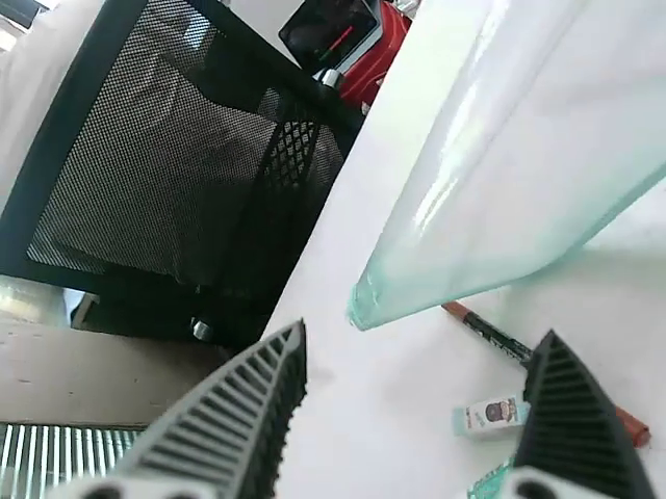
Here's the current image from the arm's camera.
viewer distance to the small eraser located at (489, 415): 26.4 cm
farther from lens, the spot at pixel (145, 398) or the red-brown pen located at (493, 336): the spot at pixel (145, 398)
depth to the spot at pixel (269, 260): 88.2 cm
